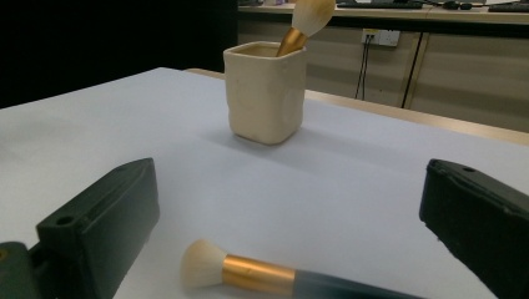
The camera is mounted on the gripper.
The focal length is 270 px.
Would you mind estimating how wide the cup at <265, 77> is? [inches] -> approx. 3.7 in
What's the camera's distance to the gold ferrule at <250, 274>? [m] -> approx. 0.172 m
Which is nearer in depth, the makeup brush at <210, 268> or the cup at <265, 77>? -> the makeup brush
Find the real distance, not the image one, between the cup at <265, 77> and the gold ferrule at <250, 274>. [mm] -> approx. 196 mm
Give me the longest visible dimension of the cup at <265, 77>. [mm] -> approx. 135 mm
